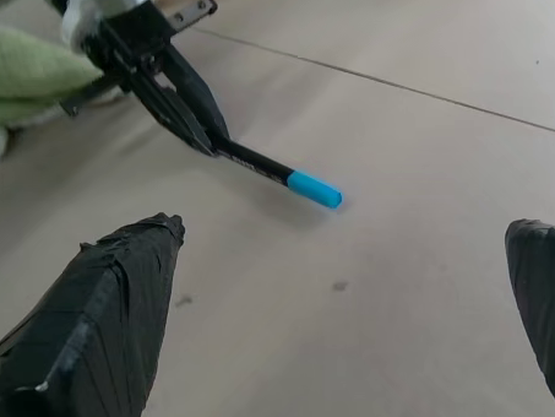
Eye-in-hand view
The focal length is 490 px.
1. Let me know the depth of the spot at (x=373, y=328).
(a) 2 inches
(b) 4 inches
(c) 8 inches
(c)
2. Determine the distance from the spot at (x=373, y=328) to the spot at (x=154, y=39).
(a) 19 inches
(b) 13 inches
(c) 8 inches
(c)
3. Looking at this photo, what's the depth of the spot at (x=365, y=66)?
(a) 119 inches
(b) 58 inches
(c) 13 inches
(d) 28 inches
(c)
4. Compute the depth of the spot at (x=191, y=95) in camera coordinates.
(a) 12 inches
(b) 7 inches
(a)
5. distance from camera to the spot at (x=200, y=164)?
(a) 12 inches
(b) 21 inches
(a)
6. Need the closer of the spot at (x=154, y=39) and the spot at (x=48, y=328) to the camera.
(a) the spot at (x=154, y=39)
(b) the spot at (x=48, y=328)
(b)
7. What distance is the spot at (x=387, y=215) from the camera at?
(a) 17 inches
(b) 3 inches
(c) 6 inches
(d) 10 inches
(d)
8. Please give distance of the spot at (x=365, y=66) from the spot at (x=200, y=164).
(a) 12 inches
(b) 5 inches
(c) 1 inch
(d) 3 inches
(b)
